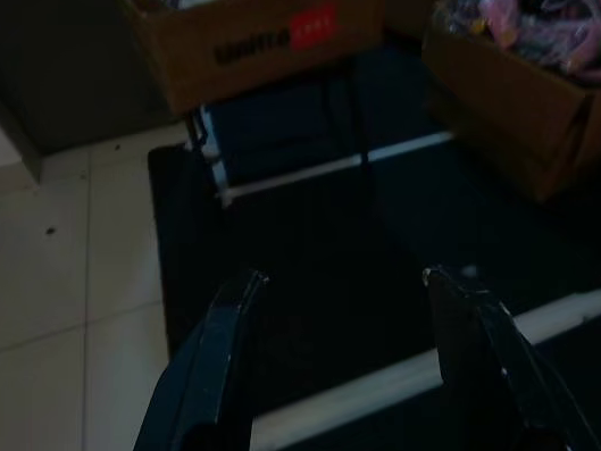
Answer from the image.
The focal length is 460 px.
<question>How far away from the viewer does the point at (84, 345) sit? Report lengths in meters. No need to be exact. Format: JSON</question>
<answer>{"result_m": 1.02}</answer>
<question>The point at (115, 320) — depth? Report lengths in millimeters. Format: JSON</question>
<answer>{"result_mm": 1048}</answer>
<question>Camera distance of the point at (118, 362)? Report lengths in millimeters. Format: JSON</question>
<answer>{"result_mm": 980}</answer>
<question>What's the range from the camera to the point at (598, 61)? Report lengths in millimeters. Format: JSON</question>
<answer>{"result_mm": 910}</answer>
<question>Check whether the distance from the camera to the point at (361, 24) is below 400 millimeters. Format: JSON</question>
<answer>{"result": false}</answer>
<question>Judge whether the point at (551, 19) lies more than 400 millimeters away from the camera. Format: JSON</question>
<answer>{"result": true}</answer>
